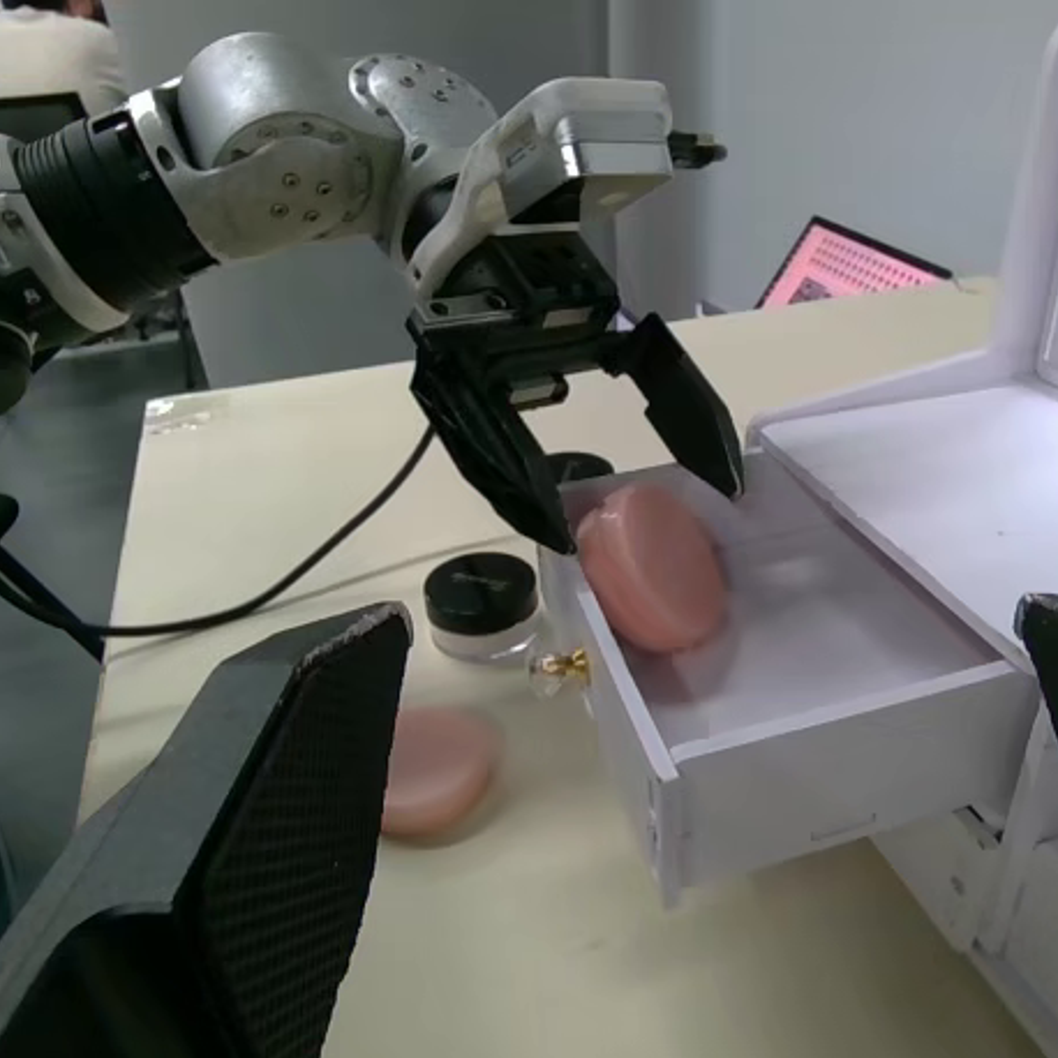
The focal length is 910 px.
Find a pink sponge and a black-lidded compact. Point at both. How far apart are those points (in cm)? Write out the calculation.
Pink sponge: pixel (647, 560), depth ≈ 28.1 cm
Black-lidded compact: pixel (483, 613), depth ≈ 41.1 cm
Difference in the image plane ≈ 7.7 cm
Depth difference = 41.1 - 28.1 = 13.0 cm
Distance = √(difference in the image plane² + depth difference²) = √(7.7² + 13.0²) = 15.1 cm
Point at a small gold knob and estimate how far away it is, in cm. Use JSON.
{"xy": [550, 671], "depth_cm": 26.3}
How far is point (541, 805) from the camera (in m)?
0.341
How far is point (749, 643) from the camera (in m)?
0.300
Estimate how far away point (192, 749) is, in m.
0.064
